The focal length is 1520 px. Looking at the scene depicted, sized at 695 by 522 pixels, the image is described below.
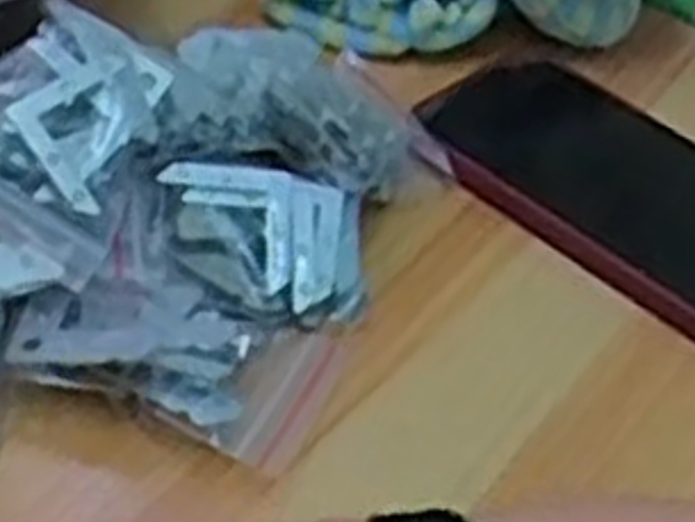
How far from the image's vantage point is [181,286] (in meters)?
0.463

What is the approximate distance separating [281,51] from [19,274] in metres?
0.161

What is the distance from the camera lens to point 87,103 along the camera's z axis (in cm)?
46.5

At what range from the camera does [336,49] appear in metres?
0.592

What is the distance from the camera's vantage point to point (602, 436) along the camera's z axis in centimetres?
45.9

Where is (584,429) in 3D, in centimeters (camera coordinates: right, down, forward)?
(7.1, 5.0, 46.0)

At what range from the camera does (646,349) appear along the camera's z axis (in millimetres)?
492

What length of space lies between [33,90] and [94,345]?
83 mm

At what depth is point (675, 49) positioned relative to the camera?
61.9 cm

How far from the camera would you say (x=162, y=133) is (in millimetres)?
487

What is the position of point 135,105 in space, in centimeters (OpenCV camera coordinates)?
(-6.6, -4.8, 47.0)

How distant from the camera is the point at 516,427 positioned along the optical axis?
1.490 ft

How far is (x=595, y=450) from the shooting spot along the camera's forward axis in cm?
45.5

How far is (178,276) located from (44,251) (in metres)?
0.044

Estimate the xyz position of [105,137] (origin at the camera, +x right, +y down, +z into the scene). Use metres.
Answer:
(-0.074, -0.038, 0.459)

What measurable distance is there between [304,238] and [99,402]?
3.45 inches
